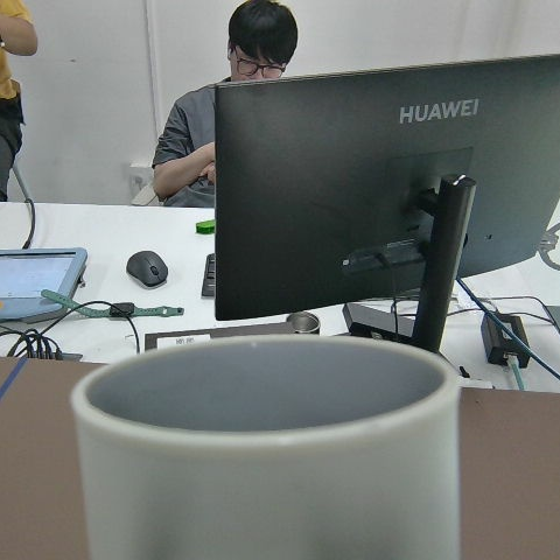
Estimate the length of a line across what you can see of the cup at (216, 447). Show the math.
Real span ≈ 8.6 cm
Endpoints: (78, 447), (456, 447)
Apparent span = 456 - 78 = 378 px
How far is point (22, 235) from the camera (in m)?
1.255
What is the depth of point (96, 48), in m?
2.362
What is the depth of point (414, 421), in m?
0.114
